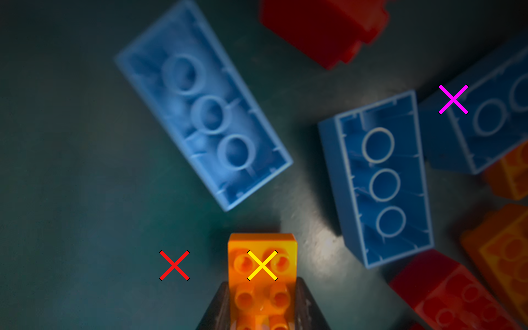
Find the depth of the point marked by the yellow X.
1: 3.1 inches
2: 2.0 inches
1
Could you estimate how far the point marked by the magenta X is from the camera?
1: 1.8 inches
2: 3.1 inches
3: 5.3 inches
2
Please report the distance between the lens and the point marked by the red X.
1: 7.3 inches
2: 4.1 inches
2
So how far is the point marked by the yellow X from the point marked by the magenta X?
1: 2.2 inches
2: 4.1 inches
2
